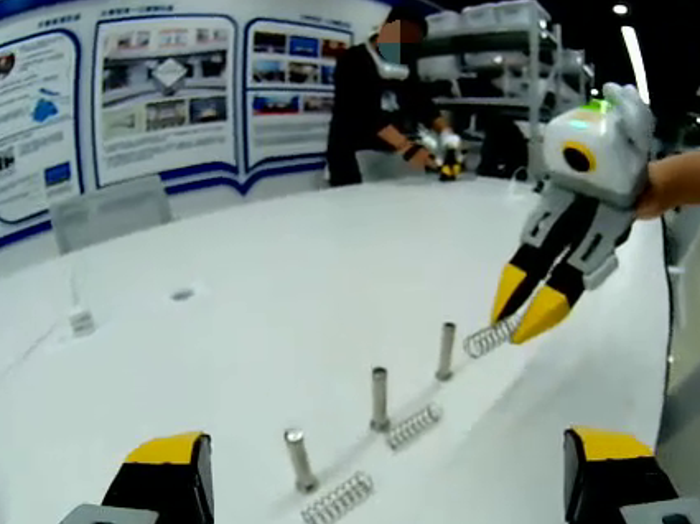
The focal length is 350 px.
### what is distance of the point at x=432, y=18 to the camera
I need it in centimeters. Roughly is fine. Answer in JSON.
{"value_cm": 228}

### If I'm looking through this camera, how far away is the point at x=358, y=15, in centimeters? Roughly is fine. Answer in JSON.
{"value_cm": 244}

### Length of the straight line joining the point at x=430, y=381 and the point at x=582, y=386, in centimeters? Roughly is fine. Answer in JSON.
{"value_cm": 16}

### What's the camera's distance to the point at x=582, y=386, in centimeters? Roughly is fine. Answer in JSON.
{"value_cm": 27}

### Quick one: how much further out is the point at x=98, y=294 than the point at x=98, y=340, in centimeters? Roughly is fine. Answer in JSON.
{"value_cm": 14}

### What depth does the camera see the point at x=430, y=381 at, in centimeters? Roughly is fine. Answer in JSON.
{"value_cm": 31}

